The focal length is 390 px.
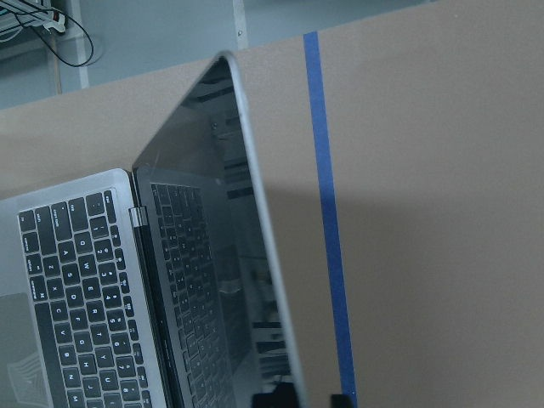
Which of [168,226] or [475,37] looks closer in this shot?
[475,37]

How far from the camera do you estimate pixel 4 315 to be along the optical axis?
0.36 m

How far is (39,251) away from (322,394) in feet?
0.85

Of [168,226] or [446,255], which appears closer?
[446,255]

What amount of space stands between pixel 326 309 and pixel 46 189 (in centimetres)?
25.2

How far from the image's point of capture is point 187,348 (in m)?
0.32

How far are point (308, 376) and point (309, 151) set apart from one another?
0.16 m

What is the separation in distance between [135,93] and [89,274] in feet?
0.50

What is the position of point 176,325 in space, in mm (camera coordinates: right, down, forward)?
(-76, 95, 315)

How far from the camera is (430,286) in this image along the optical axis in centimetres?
25.6

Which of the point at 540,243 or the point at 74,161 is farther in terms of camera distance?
the point at 74,161

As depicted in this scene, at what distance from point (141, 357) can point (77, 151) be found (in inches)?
7.07

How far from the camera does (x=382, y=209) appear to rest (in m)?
0.26

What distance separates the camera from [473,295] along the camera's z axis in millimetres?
248

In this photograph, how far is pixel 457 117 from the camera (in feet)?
0.81

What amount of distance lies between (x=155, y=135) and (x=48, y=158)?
0.367 feet

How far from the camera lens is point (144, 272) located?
12.03 inches

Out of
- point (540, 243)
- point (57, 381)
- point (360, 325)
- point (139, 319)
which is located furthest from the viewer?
point (57, 381)

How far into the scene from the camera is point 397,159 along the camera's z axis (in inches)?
10.22

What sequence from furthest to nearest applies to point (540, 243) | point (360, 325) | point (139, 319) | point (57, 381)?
point (57, 381) > point (139, 319) > point (360, 325) > point (540, 243)

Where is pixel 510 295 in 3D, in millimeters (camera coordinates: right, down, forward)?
(146, 55, 241)

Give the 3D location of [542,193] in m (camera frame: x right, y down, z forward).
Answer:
(0.161, -0.007, 0.233)

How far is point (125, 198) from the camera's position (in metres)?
0.31
